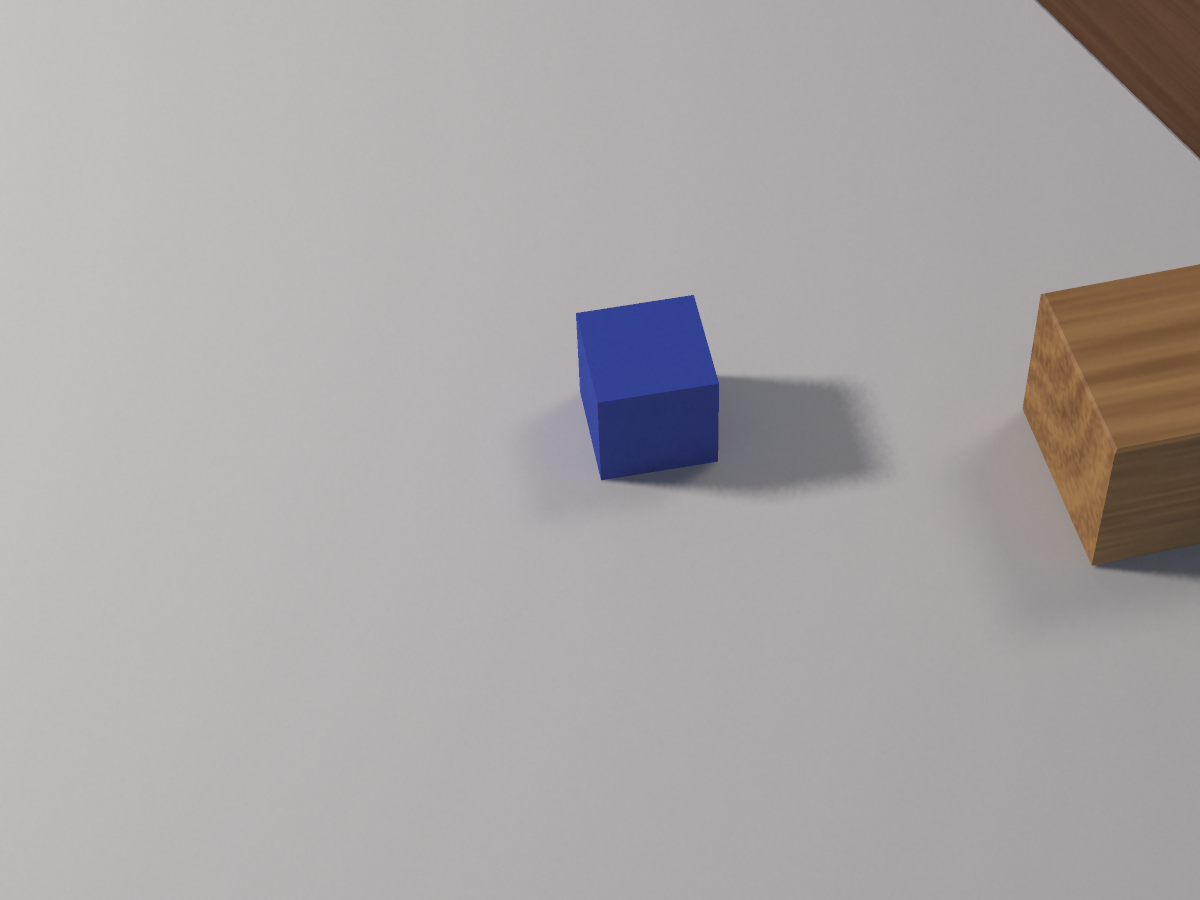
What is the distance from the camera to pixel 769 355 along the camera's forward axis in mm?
436

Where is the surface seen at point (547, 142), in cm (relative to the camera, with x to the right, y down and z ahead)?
(-1.0, -5.9, 47.2)

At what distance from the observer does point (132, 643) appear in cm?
40.0

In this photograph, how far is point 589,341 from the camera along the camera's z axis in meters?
0.412

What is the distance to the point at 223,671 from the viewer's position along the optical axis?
396 mm

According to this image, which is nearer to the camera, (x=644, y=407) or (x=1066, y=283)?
(x=644, y=407)

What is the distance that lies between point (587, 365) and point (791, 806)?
8.2cm

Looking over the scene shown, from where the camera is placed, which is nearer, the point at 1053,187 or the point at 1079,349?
the point at 1079,349

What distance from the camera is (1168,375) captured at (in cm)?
39.1

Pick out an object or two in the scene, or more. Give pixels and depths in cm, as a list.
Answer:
- cube (648, 387): 40.5 cm

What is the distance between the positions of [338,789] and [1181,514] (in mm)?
142

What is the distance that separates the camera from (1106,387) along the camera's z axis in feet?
1.278

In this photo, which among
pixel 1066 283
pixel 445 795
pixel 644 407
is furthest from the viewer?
pixel 1066 283

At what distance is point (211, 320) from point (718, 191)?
97 millimetres

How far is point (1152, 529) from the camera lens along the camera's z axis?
0.400m

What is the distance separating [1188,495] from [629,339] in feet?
0.310

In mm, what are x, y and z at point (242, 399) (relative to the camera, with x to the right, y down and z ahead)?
(-63, -9, 433)

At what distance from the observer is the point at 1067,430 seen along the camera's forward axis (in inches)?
15.87
